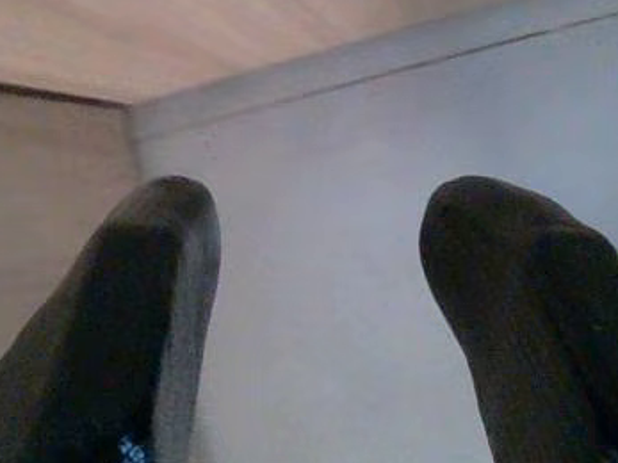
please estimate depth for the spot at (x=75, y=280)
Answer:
About 3 in
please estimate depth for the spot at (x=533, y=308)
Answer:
About 3 in
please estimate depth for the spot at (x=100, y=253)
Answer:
About 3 in
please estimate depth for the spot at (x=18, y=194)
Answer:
About 20 in
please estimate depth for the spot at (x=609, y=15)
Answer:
About 25 in
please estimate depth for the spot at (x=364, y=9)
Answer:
About 21 in
